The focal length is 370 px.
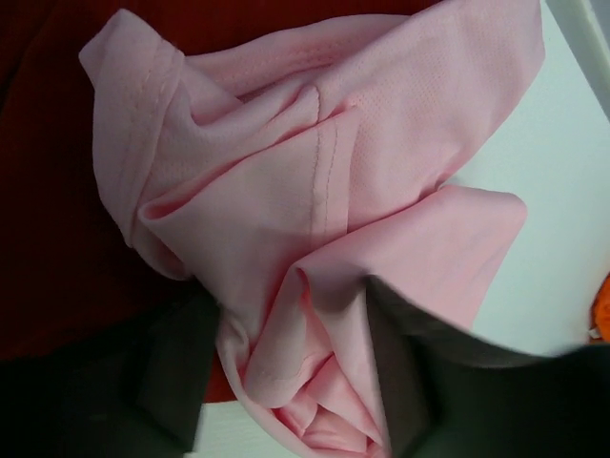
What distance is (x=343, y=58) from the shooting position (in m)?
0.115

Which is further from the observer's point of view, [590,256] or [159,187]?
[590,256]

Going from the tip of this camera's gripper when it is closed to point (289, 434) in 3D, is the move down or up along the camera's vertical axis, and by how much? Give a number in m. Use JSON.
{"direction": "down", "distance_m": 0.083}

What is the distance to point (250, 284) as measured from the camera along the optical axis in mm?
131

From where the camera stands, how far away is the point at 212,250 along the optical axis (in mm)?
112

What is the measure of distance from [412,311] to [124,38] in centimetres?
9.8

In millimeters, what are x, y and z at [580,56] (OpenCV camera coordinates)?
(218, -142, 295)

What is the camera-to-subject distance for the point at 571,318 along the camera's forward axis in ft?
1.873

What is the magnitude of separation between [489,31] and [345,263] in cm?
9.8

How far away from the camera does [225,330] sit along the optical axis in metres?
0.128

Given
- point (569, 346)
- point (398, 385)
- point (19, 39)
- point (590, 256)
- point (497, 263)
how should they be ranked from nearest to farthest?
point (398, 385) < point (19, 39) < point (497, 263) < point (590, 256) < point (569, 346)

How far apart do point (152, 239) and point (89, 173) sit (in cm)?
2.6

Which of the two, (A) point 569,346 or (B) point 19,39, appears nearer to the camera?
(B) point 19,39

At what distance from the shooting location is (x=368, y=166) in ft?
0.439

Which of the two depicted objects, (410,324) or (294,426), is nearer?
(410,324)

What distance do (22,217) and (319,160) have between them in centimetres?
8.5

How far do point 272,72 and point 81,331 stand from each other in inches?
4.05

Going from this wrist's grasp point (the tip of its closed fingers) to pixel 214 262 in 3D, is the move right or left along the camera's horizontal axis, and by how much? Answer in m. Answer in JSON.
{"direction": "left", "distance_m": 0.023}

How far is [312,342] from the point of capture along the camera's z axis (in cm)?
15.9

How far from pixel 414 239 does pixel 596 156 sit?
1.158 ft

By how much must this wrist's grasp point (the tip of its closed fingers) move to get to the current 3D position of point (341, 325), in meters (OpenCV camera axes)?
(0.020, 0.020, 0.001)

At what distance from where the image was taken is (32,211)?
0.333 ft

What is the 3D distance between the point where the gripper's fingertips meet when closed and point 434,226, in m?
0.071

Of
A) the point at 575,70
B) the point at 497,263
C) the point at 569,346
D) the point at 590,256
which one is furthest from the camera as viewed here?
the point at 569,346

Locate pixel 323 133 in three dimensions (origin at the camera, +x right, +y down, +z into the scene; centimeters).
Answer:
(0.5, -3.0, 11.1)

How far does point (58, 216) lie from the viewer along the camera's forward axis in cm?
10.5

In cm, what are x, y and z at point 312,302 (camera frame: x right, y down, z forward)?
(0.2, 2.6, 14.1)
